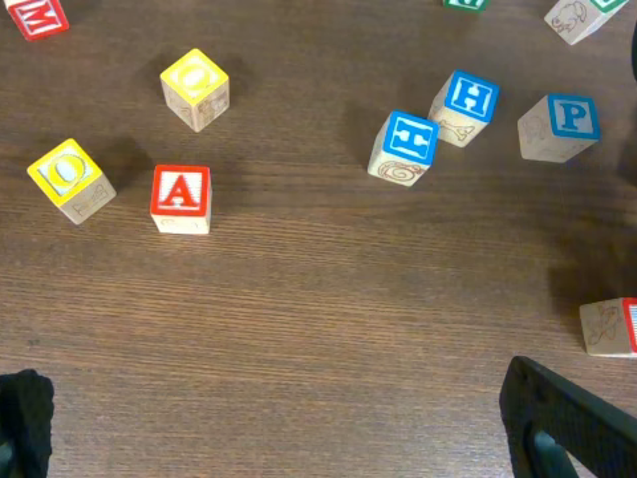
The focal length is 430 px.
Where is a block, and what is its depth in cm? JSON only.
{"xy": [67, 173], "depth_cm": 23.5}
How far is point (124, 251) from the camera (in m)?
0.255
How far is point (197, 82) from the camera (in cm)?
25.8
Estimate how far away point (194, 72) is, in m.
0.259
